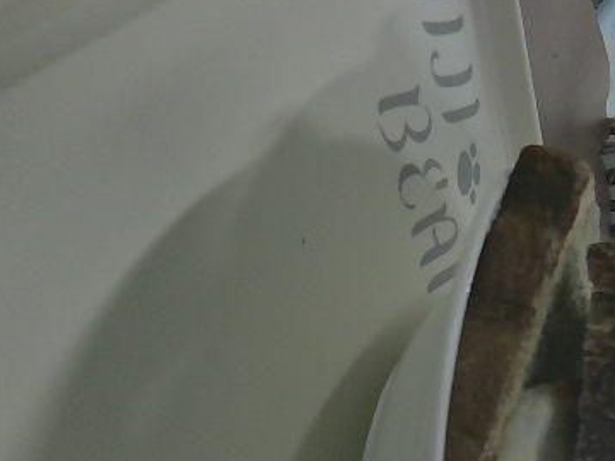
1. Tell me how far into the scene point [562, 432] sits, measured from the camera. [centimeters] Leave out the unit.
17.7
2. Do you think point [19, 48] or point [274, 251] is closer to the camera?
point [19, 48]
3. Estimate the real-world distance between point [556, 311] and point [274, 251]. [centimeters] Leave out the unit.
6.6
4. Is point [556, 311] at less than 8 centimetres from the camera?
no
